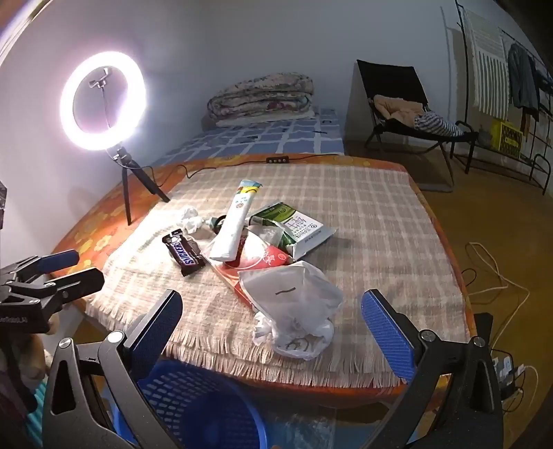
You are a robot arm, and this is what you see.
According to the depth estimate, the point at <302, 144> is 32 inches from the camera.
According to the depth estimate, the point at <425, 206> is 16 inches from the camera.
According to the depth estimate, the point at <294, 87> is 43 inches from the camera.
